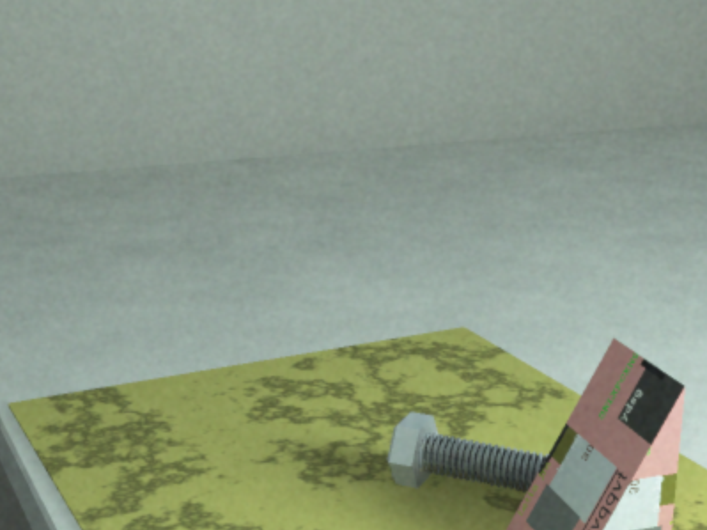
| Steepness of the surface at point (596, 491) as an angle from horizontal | 61 deg |
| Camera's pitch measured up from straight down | 73 deg |
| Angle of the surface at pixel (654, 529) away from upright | 0 deg |
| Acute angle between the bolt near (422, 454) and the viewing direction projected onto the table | 65 deg |
